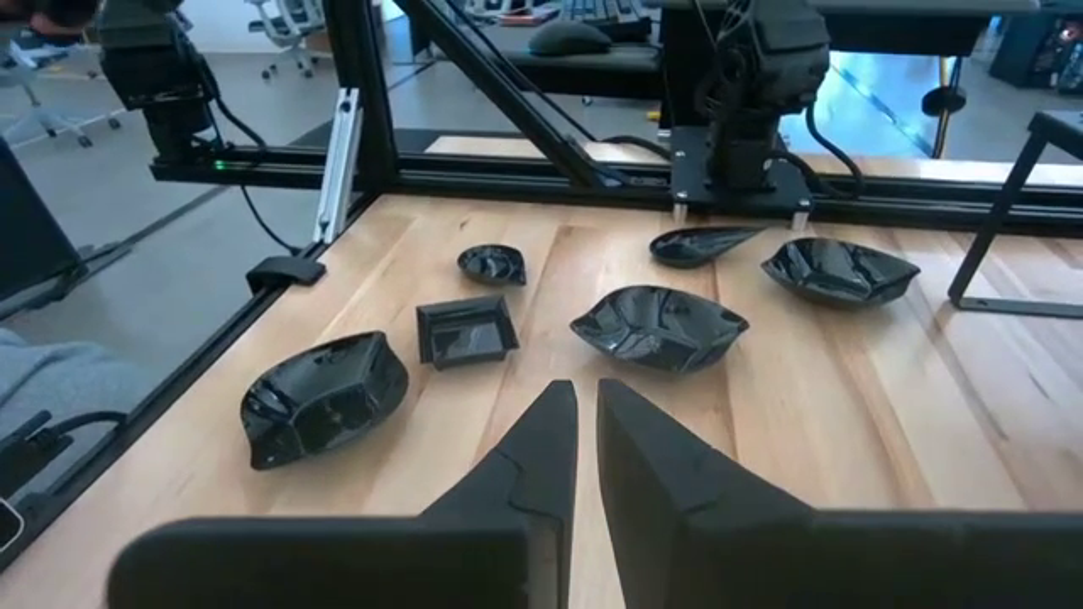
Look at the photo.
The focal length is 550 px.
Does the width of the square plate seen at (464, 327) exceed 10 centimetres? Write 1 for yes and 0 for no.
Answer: 0
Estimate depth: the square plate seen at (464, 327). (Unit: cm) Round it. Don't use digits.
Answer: Thirty-seven centimetres.
